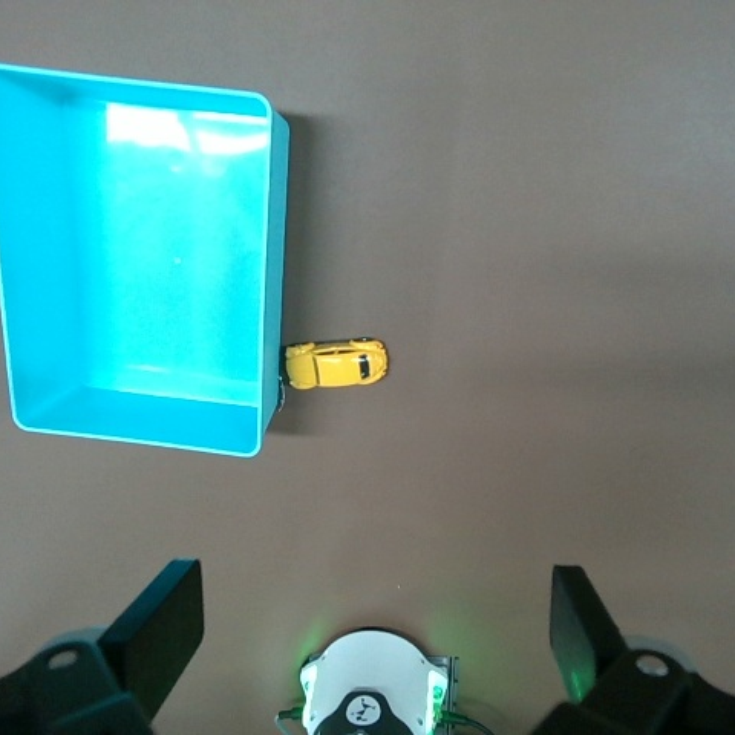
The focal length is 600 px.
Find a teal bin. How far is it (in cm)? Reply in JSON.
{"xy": [137, 192], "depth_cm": 59.3}
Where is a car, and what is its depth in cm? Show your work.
Pixel: (354, 360)
Edges: (287, 369), (386, 359)
Apparent span = sqrt((386 - 287)**2 + (369 - 359)**2) = 100 px
Actual span ~ 10.4 cm
Depth = focal length * actual span / apparent span = 600 * 10.4 / 100 = 62.4 cm
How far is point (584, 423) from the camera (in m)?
0.65
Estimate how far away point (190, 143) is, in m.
0.58
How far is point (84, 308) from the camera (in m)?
0.63
